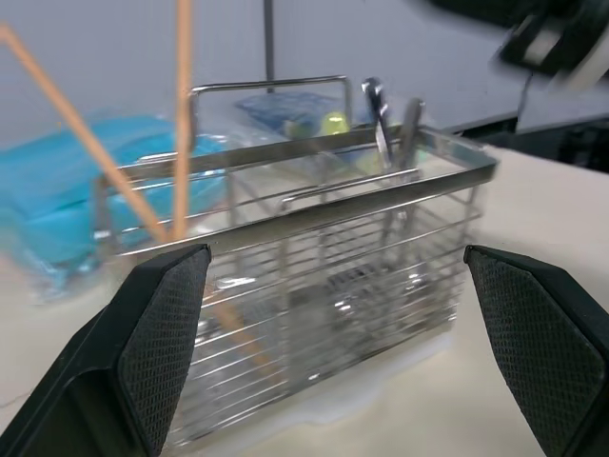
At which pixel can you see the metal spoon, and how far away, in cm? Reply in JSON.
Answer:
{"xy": [379, 118], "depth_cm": 24.7}

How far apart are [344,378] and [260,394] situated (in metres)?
0.060

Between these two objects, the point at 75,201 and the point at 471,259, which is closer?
the point at 471,259

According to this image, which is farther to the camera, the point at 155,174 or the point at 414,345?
the point at 414,345

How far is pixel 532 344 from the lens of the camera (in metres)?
0.073

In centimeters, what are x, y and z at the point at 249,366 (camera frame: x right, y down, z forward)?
(-3.2, 7.7, 21.3)

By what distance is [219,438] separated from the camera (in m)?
0.213

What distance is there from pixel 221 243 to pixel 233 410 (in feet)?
0.399

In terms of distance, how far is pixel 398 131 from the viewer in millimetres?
251

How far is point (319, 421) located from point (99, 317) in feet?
0.637

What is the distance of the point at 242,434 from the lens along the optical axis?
21.6 centimetres

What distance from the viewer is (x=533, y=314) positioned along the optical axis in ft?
0.239

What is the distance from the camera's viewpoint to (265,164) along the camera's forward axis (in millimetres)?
229

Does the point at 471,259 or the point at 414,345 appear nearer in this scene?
the point at 471,259

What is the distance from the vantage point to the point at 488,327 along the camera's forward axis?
93 mm

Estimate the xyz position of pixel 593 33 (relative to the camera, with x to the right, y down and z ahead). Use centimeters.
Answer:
(12.0, -8.2, 15.5)

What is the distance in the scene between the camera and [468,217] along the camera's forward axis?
229mm

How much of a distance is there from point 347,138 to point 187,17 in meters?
0.115
